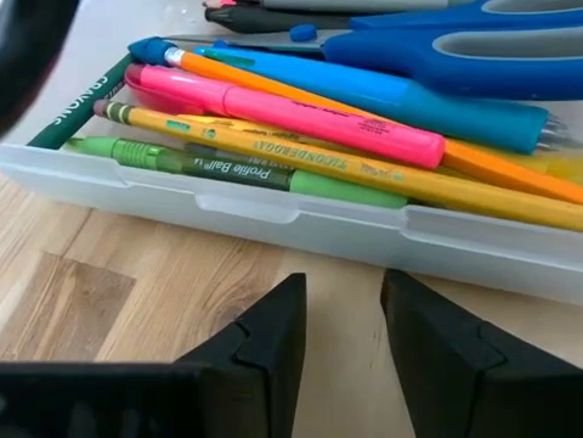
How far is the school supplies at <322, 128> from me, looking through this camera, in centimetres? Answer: That's 10.5 centimetres.
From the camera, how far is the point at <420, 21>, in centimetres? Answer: I'd say 11.0 centimetres.
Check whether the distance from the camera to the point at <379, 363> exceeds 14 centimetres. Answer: no
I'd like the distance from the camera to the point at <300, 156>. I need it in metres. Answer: The camera is 0.104 metres from the point at <300, 156>.
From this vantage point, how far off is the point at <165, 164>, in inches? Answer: It's 4.5 inches away.
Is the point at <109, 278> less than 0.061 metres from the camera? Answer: no
